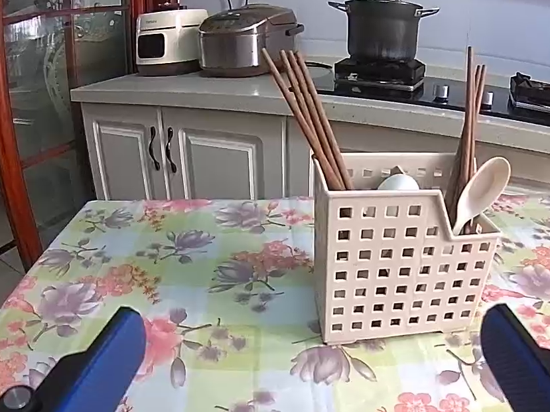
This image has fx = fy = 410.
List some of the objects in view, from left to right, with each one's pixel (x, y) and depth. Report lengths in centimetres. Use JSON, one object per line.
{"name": "white rice cooker", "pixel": [167, 41], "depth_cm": 120.5}
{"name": "silver rice cooker", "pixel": [232, 42], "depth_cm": 111.2}
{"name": "brown wooden chopstick", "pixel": [306, 97], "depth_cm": 34.4}
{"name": "beige plastic utensil basket", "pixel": [387, 264], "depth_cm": 30.6}
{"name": "brown wooden chopstick", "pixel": [456, 183], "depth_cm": 35.2}
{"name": "beige spoon", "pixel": [489, 182], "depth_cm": 33.3}

